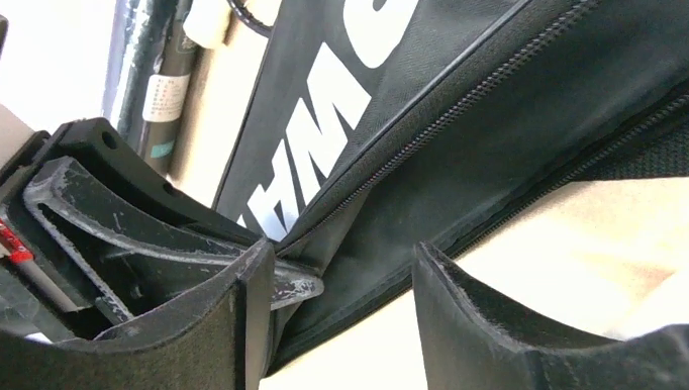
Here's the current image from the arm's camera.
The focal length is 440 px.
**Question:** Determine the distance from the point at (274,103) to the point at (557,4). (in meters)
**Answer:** About 0.154 m.

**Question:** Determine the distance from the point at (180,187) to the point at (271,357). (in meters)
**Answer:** About 0.204 m.

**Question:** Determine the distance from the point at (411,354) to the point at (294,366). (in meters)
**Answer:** About 0.108 m.

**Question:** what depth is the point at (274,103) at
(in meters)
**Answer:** It's roughly 0.229 m from the lens.

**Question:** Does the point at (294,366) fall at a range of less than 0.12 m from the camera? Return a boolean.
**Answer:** False

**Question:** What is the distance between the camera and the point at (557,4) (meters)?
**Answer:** Roughly 0.102 m.

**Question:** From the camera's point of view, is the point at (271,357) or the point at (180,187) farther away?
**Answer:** The farther one is the point at (180,187).

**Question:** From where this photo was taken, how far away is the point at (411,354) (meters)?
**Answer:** Close to 0.219 m.

